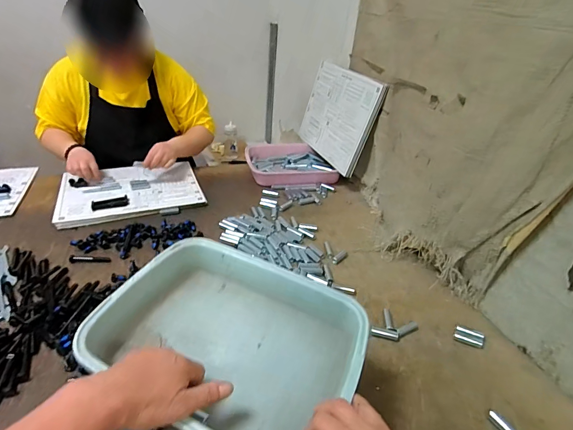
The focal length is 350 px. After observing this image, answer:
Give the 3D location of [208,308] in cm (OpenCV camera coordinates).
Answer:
(-11.8, 14.2, 52.2)

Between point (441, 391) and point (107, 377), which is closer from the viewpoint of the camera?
point (107, 377)

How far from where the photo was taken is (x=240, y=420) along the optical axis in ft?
1.314

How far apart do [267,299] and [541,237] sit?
0.476m

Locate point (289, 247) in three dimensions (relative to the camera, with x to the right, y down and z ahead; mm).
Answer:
(7, 79, 838)

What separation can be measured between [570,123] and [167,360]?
0.628 meters

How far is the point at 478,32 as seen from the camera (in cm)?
62.8

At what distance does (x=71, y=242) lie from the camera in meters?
0.808

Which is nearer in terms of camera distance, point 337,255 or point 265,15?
point 337,255

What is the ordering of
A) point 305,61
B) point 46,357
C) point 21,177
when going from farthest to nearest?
point 305,61, point 21,177, point 46,357

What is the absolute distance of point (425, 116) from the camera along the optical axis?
770mm

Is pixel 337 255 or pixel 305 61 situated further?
pixel 305 61

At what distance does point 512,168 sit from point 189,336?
586 mm

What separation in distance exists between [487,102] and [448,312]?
41.2 centimetres

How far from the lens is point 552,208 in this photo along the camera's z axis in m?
0.547

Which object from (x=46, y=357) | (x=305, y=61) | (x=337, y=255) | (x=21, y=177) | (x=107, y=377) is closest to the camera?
(x=107, y=377)

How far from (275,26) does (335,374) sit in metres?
1.938

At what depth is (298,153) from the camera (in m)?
1.320

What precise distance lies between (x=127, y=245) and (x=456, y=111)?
77.5 centimetres

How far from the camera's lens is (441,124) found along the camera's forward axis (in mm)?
723

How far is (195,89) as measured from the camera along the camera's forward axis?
3.958 ft

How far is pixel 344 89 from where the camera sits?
3.732 ft

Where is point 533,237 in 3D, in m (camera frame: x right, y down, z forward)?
(0.427, 0.039, 0.597)
